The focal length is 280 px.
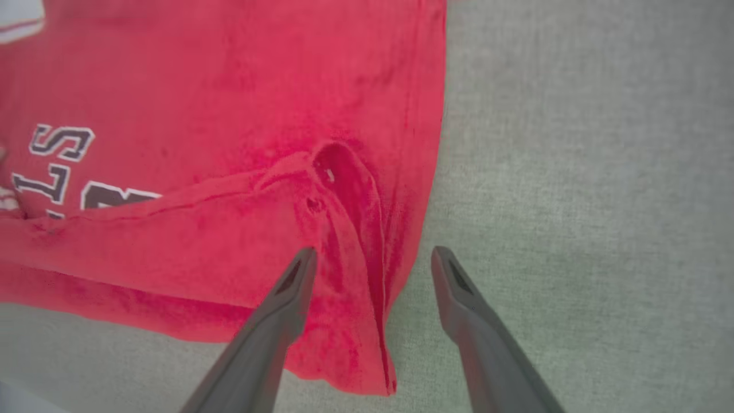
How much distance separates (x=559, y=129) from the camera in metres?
0.13

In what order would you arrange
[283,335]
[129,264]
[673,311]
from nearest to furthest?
[283,335], [673,311], [129,264]

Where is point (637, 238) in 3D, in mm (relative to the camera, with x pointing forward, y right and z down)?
(119, 119, 15)

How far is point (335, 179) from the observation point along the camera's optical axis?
0.14 m

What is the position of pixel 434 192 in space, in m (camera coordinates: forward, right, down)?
(0.138, 0.033, -0.006)

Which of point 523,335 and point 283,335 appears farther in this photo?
point 523,335

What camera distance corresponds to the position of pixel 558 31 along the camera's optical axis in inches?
5.30

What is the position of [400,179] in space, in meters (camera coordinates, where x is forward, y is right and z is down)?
(0.139, 0.017, -0.012)

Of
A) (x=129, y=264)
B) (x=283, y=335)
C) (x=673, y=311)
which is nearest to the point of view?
(x=283, y=335)

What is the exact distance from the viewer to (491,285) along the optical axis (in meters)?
0.13

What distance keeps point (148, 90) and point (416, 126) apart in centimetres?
16.6

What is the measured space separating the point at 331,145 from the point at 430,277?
8.0 centimetres

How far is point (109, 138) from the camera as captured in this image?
0.17 metres

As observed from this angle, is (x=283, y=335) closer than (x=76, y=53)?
Yes

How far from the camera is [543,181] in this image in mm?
128

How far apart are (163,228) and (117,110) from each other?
0.09 m

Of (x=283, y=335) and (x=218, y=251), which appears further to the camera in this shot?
(x=218, y=251)

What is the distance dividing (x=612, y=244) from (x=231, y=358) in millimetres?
152

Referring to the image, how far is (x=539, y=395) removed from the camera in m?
0.06

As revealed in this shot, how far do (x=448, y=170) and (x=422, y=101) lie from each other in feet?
0.12

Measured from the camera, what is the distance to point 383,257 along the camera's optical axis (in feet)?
0.45

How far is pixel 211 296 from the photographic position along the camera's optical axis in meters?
0.15

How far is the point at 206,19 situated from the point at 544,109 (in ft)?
0.63
